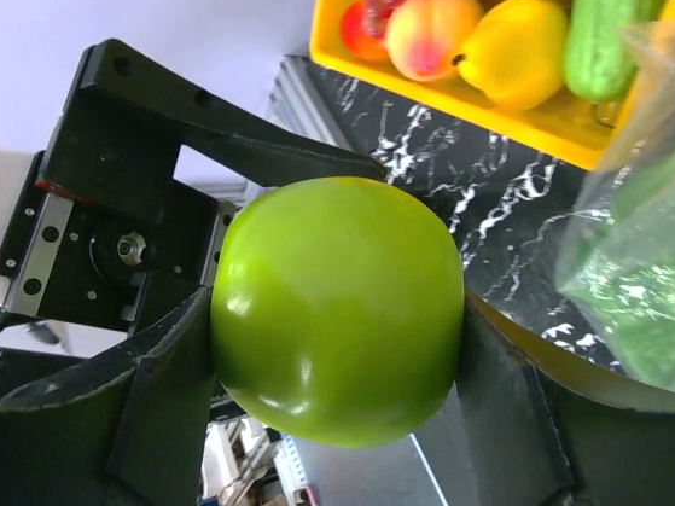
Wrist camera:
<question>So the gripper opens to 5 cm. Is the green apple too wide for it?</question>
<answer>yep</answer>
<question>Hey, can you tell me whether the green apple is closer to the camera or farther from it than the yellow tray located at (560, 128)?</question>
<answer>closer</answer>
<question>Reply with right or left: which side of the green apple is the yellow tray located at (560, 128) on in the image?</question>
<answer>right</answer>
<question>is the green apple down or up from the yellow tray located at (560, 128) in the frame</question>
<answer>down</answer>
